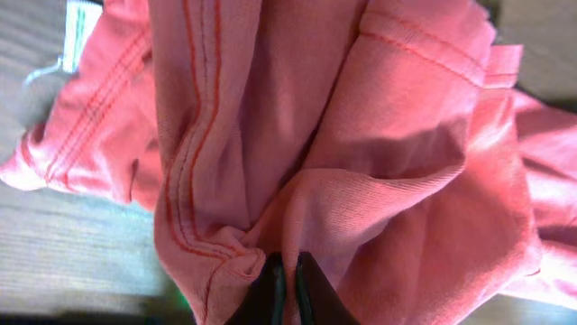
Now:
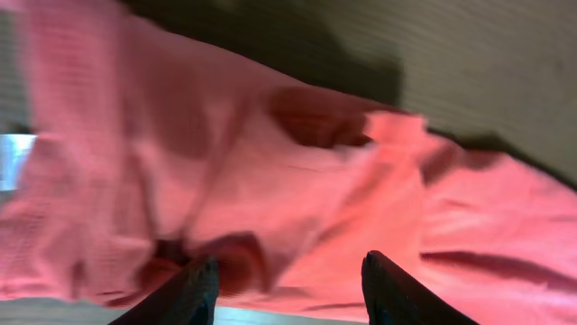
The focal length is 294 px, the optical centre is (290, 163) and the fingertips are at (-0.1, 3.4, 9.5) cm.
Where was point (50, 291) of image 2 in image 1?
[105, 188]
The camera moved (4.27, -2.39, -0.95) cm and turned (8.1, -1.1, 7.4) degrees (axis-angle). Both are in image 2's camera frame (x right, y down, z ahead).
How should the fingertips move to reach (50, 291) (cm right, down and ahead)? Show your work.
Same point in image 1: (105, 188)
Lens distortion: small
With the camera's turn undone = (105, 188) rotated by (-8.1, 1.1, -7.4) degrees = (115, 254)
Disparity in x = 115 − 50 = 65 px
Pixels from centre = 115 − 290 = -175 px
Depth = (focal length × move right − pixels from centre × move ahead) / disparity = (294 × 4.27 − (-175) × (-0.95)) / 65 = (1255.38 − 166.25) / 65 = 1089.13 / 65 = 16.8 cm
Right of the camera ≈ -13.9 cm
Down from the camera ≈ 7.4 cm
Offset = (right, down, depth) − fingertips = (-13.9, 7.4, 16.8) − (-0.1, 3.4, 9.5) = (-13.8, 4.0, 7.3) cm
If I closed now, would that point be between the fingertips? no
